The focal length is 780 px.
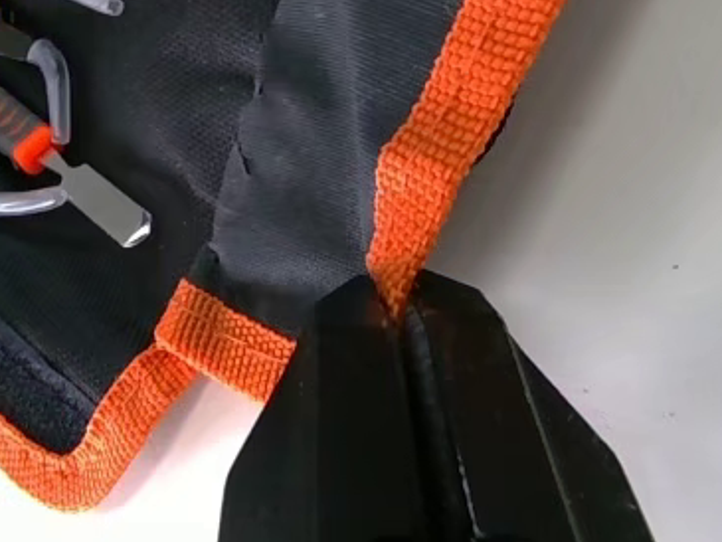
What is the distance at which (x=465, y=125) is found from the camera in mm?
89

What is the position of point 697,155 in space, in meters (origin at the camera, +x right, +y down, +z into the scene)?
(0.041, -0.014, 0.097)

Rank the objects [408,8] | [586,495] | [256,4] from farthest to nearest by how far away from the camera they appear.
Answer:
[256,4]
[408,8]
[586,495]

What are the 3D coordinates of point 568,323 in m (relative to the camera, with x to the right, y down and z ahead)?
(0.027, 0.007, 0.103)

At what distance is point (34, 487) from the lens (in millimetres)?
127

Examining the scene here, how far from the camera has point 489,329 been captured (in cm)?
8.2

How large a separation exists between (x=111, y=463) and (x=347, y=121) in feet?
0.218

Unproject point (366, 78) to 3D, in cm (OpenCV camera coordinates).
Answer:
(0.1, -2.4, 9.5)

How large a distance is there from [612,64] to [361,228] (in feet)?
0.128

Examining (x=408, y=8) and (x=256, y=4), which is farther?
(x=256, y=4)

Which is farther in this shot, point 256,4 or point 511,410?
point 256,4

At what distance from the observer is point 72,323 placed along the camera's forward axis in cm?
13.0

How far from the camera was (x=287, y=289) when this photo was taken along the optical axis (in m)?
0.107

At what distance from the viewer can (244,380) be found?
0.363ft

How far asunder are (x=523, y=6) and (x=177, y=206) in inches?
2.63

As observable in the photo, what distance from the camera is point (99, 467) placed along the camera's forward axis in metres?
0.123

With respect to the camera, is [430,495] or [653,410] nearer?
[430,495]

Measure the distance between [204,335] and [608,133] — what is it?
0.204 feet

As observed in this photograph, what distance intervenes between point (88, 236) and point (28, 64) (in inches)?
1.69

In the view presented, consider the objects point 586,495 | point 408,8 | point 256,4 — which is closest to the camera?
point 586,495

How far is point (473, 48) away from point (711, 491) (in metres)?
0.059

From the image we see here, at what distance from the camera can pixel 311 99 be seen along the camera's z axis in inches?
4.09

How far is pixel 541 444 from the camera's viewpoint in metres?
0.068
